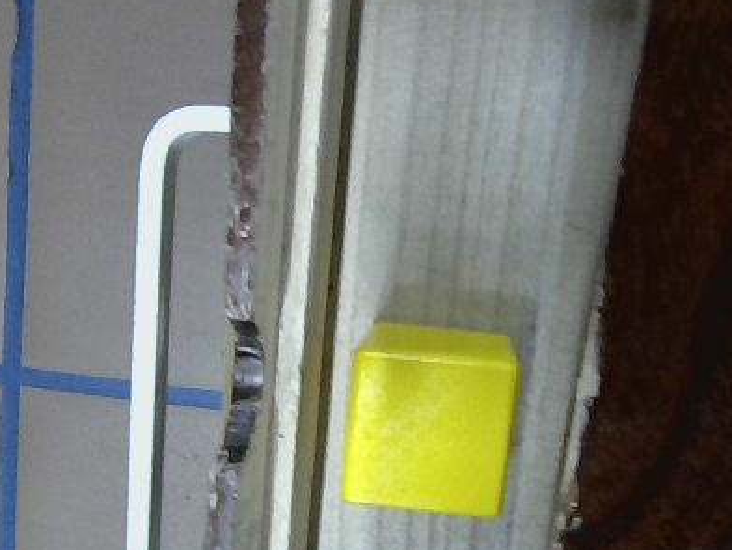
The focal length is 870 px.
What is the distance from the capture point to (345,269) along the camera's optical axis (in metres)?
0.30

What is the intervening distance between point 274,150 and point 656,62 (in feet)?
0.33

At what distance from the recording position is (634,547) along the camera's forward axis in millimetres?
216

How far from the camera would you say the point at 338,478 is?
30.6cm

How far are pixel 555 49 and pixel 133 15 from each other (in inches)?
9.02

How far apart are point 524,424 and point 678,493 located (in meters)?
0.09

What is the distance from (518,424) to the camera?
0.30 meters

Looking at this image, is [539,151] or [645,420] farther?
[539,151]

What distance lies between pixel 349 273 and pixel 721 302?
13.0cm

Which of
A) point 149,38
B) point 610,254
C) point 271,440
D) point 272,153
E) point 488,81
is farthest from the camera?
point 149,38

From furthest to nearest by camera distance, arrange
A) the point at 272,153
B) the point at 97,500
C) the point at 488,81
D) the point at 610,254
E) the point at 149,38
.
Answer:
the point at 97,500 > the point at 149,38 > the point at 488,81 > the point at 272,153 > the point at 610,254

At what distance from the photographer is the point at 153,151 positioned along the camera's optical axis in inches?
10.41

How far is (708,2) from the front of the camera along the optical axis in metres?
0.20

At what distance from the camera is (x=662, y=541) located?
0.21 metres

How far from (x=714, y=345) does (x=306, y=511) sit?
0.15 meters

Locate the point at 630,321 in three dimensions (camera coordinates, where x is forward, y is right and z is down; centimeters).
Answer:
(20.9, 6.5, 1.1)

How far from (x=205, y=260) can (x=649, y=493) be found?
10.97 inches

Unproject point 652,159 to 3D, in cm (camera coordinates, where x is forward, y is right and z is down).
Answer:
(20.4, 6.8, -2.7)

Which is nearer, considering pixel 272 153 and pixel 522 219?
pixel 272 153

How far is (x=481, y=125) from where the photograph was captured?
0.29 metres

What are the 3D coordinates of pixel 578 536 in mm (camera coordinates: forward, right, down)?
(216, 54, 67)

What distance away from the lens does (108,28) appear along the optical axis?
1.414 feet

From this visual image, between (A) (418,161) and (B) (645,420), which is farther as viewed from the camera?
(A) (418,161)
